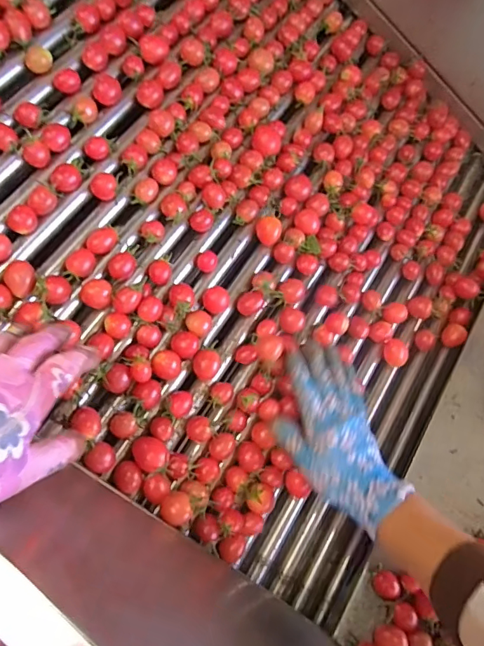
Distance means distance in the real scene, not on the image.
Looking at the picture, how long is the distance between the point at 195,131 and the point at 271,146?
0.09 meters

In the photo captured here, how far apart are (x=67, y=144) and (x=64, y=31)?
12.4 centimetres

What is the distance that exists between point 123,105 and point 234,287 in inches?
8.93

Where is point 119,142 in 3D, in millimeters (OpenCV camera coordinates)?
(-130, -190, 491)

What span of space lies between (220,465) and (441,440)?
0.26 meters

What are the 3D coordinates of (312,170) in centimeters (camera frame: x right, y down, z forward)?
(8.9, -19.1, 58.4)

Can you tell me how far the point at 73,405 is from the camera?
0.43 m

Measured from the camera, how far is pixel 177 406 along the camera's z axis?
1.510 feet

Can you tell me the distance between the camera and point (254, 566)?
1.588 ft

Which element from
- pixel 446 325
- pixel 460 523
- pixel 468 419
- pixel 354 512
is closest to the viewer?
pixel 354 512

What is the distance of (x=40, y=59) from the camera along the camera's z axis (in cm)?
45.5

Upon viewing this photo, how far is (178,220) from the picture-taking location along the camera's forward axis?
48.8cm

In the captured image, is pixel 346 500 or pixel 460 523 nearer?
pixel 346 500

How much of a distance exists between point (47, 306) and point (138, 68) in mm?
272

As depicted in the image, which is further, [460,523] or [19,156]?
[460,523]

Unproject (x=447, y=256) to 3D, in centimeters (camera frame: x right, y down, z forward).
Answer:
(28.3, -9.1, 64.1)

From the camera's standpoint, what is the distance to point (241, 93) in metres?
0.55

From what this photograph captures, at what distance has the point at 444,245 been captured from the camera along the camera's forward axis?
645 millimetres

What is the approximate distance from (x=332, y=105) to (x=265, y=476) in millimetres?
462

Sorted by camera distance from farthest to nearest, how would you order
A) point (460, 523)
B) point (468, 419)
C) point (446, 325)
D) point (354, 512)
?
point (446, 325)
point (468, 419)
point (460, 523)
point (354, 512)

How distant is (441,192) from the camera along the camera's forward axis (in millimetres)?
649

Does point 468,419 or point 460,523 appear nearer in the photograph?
point 460,523

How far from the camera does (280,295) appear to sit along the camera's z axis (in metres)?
0.52
